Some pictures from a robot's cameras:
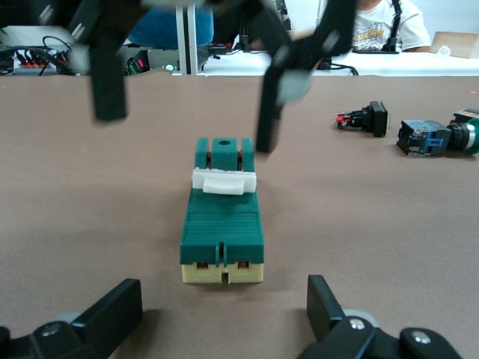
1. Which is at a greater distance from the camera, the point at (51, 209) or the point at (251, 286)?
point at (51, 209)
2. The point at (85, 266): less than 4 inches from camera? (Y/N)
N
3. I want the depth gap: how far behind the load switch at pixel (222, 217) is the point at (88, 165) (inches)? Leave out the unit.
4.7
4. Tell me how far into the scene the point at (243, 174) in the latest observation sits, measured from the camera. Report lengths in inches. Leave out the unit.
6.9
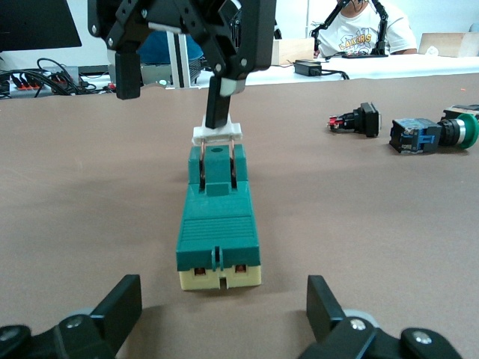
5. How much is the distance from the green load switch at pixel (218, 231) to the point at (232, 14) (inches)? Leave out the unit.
6.6
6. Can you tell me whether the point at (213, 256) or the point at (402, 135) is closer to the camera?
point at (213, 256)
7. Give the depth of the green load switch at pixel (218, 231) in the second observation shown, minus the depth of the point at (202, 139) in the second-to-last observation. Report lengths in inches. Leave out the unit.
-2.4
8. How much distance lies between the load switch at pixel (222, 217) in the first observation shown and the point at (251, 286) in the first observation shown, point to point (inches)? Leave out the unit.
1.6
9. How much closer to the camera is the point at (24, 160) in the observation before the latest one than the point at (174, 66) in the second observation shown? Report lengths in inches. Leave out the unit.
16.0
